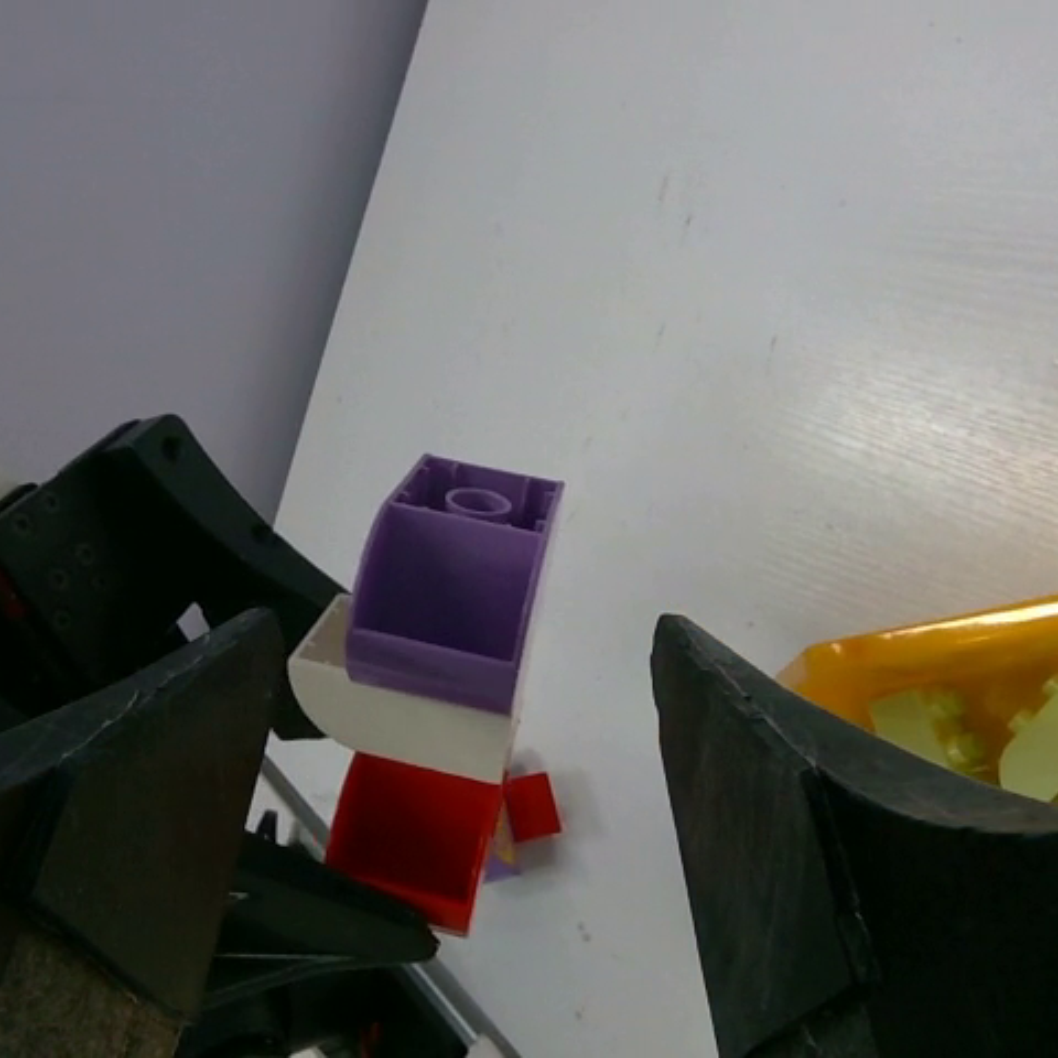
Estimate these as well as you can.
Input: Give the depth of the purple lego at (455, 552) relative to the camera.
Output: The camera is 159 millimeters from the purple lego at (455, 552).
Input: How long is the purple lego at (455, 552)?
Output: 49 millimeters.
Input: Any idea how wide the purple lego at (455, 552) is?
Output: 32 millimeters wide.
